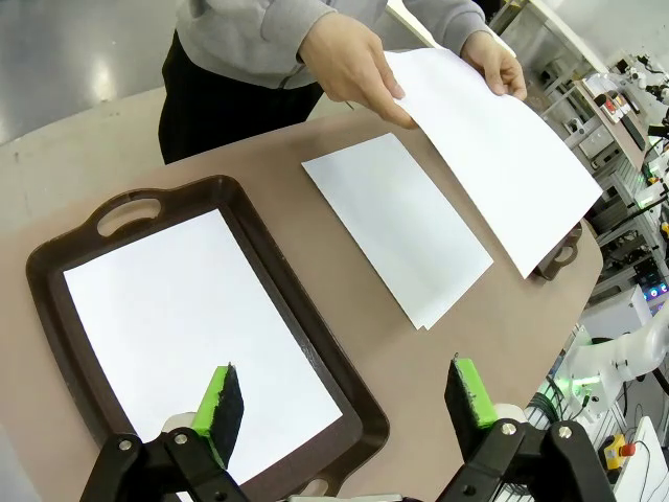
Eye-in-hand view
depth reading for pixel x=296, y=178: 21.2 inches.
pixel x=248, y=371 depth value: 15.6 inches.
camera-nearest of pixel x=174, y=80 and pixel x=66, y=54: Pixel x=174, y=80.
